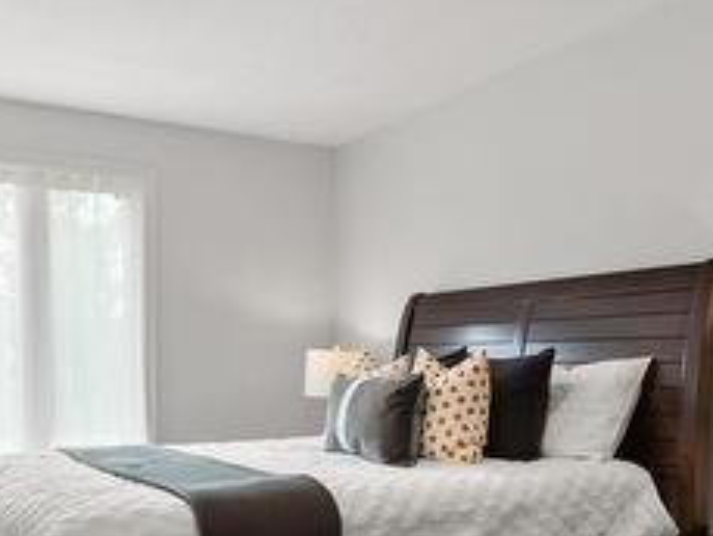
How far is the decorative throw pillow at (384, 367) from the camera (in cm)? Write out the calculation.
Opposite edges: (346, 373), (414, 372)
True size ≈ 28.7 cm
Size in the image = √((414 − 346)² + (373 − 372)²) = 68 px
Focal length ≈ 810 px
Distance = focal length × true size ÷ size in the image = 810 × 28.7 ÷ 68 = 341.9 cm
